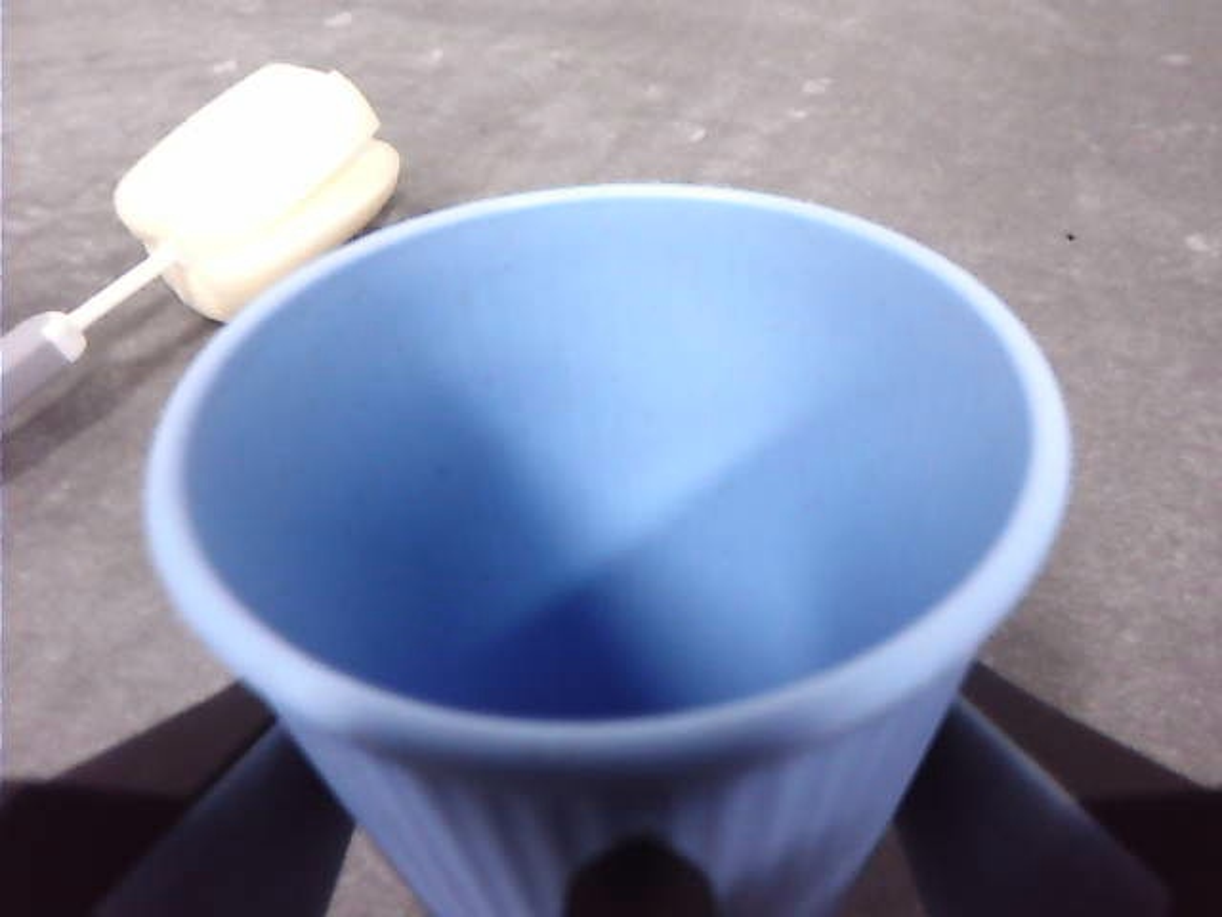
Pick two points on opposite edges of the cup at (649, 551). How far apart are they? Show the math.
Real size ≈ 6.7 cm
Opposite edges: (151, 551), (1047, 551)
Apparent size = 1047 − 151 = 896 px
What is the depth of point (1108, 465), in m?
0.21
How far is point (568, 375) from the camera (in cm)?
11.7
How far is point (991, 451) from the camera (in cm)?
8.0
